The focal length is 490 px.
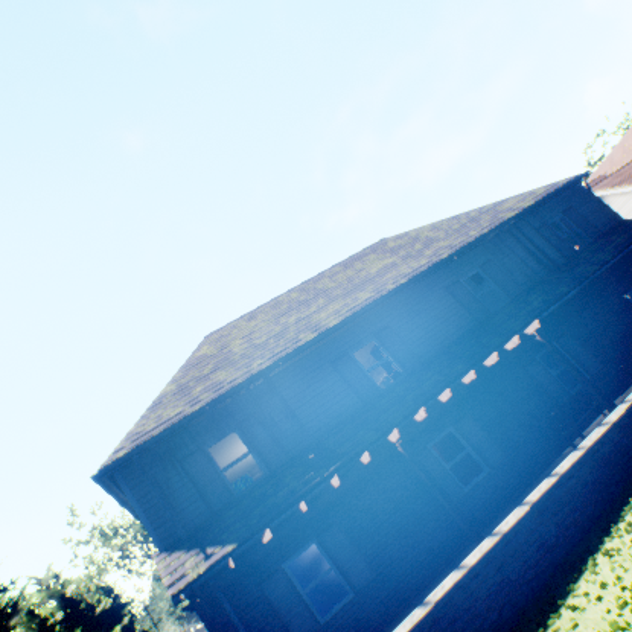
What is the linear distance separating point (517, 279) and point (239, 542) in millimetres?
12668

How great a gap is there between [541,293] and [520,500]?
23.0 feet

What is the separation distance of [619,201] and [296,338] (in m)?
22.3

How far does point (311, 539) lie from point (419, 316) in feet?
25.0

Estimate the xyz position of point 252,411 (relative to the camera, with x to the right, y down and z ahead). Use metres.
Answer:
(-1.75, 2.66, 13.23)

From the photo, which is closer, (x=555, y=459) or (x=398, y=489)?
(x=398, y=489)

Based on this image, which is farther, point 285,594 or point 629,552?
point 285,594

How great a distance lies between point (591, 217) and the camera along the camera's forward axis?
1940cm

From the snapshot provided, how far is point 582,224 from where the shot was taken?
19.0 meters

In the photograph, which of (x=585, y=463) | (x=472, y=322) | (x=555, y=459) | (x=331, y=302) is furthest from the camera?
(x=331, y=302)

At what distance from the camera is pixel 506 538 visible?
7491 millimetres

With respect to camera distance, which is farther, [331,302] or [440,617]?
[331,302]

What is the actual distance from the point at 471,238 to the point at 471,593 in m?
13.2

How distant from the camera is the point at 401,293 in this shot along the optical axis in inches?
628

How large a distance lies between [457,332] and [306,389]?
535 cm

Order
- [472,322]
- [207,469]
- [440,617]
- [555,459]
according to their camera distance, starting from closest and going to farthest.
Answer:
[440,617]
[207,469]
[555,459]
[472,322]

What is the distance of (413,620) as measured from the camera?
6.72 meters

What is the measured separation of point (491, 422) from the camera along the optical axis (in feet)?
46.2

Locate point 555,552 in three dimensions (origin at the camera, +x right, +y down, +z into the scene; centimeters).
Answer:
(381, 377, 749)

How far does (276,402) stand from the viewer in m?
13.5

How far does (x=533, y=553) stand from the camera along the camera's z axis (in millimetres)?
7429

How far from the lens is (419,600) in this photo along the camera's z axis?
10.8 metres

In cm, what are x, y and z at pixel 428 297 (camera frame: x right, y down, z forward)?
(374, -56, 1615)
